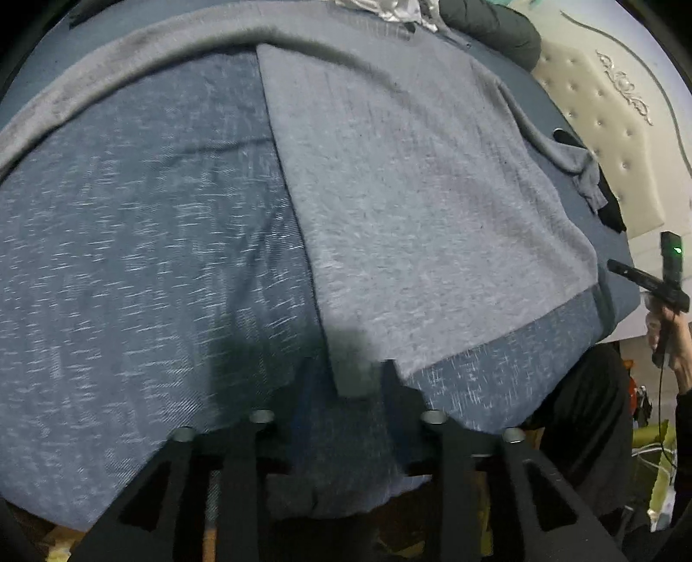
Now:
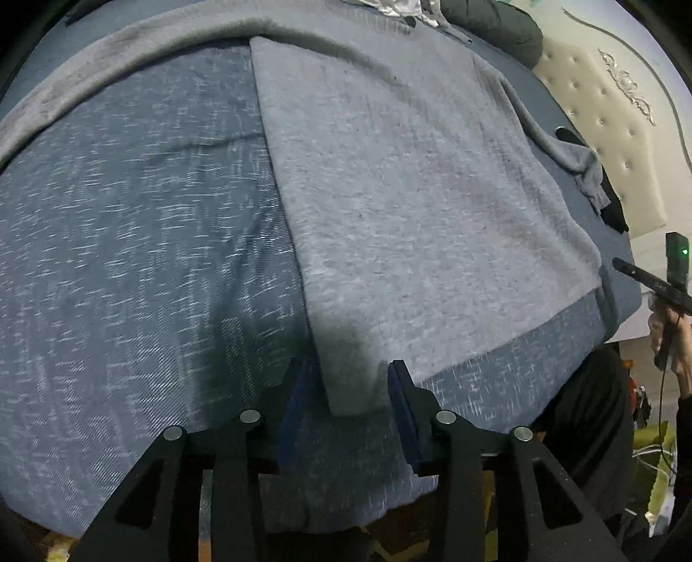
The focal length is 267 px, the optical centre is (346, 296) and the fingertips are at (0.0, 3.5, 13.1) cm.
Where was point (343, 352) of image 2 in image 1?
[350, 338]
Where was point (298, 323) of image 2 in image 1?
[308, 311]
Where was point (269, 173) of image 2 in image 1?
[279, 175]
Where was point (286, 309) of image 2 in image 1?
[296, 299]
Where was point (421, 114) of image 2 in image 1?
[420, 119]
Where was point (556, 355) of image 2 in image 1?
[552, 349]
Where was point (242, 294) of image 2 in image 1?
[256, 286]
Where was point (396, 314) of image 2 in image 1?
[398, 305]
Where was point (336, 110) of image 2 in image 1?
[340, 117]
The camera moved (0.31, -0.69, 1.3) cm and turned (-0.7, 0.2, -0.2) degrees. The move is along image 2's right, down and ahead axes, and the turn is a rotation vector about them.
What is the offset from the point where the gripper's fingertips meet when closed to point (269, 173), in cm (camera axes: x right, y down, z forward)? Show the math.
In image 1: (279, 175)
Lens distortion: too large to triangulate
Depth by eye ≈ 16.1 cm
Right of the camera ≈ -5.2 cm
Down from the camera ≈ -8.3 cm
Offset = (right, down, depth) - fingertips = (-5.2, -8.3, 16.1) - (0.0, 3.5, 13.1) = (-5.2, -11.8, 3.0) cm
Between the fingers? no
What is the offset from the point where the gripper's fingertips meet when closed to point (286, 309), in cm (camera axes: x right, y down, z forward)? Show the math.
In image 1: (296, 299)
Lens distortion: small
With the camera's turn undone = (296, 299) rotated by (0.7, -0.2, 0.2) degrees = (295, 296)
Parallax in y = 296 - 309 = -13 px
Pixels from centre = 296 - 296 = 0 px
Depth = (focal length * move down - pixels from centre * move ahead) / parallax = (267 * (-0.69) - 0 * 1.3) / (-13) = (-184.23 - 0) / (-13) = -184.23 / (-13) = 14.2 cm
Right of the camera = (x - centre x) * depth / focal length = (286 - 346) * 14.2 / 267 = -3.2 cm
Down from the camera = (y - centre y) * depth / focal length = (309 - 296) * 14.2 / 267 = 0.7 cm
Offset = (right, down, depth) - fingertips = (-3.2, 0.7, 14.2) - (0.0, 3.5, 13.1) = (-3.2, -2.8, 1.1) cm
Between the fingers? no
